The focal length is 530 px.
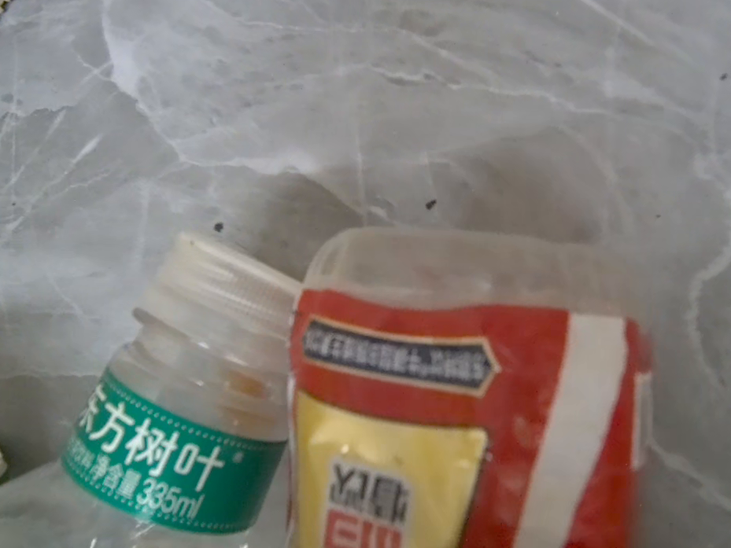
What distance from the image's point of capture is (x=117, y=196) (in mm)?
172

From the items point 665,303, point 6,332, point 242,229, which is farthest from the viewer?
point 6,332

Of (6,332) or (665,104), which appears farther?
(6,332)

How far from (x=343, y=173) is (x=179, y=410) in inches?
2.73

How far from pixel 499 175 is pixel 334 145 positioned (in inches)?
1.81

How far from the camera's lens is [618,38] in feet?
0.405

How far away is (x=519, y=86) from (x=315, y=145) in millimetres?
57

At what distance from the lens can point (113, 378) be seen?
11.3 cm

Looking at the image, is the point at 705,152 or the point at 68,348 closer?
the point at 705,152

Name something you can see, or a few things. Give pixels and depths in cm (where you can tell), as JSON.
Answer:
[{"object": "counter", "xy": [594, 27], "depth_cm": 12.6}, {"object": "red-and-yellow bottle", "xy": [463, 393]}]

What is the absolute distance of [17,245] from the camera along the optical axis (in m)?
0.183

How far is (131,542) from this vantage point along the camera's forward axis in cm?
10.9

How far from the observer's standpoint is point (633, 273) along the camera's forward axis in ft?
0.378

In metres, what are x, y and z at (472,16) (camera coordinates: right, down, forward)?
(0.029, -0.063, 0.138)

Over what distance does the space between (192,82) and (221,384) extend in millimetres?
95

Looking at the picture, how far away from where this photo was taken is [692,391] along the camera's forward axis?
107 mm

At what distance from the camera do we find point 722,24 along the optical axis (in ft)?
0.377

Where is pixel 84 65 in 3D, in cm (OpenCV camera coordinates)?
(-8.5, -6.0, 18.3)
